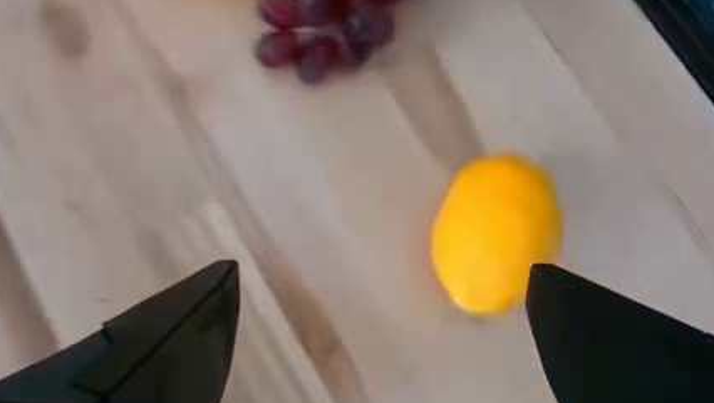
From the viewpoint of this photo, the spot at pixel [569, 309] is 9.1 cm away.
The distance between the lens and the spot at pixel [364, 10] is 22.9 cm.
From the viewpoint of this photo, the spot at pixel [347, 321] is 23.3 cm away.
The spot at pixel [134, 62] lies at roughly 25.1 cm from the camera.
